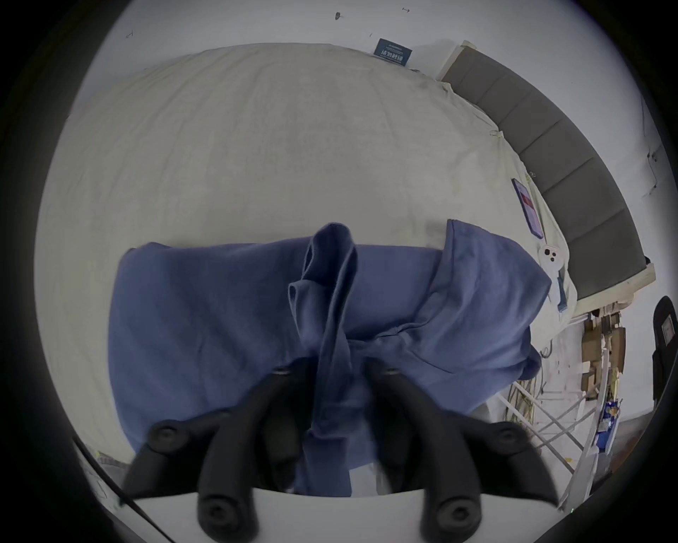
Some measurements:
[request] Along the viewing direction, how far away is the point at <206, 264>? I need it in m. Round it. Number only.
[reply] 0.11
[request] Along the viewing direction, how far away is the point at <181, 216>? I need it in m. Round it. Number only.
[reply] 0.13
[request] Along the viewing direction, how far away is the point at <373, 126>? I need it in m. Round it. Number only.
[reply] 0.24
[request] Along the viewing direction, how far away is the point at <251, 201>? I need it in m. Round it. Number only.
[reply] 0.15
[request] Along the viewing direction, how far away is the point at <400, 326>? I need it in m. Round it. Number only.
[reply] 0.14
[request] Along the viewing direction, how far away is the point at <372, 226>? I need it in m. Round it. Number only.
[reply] 0.18
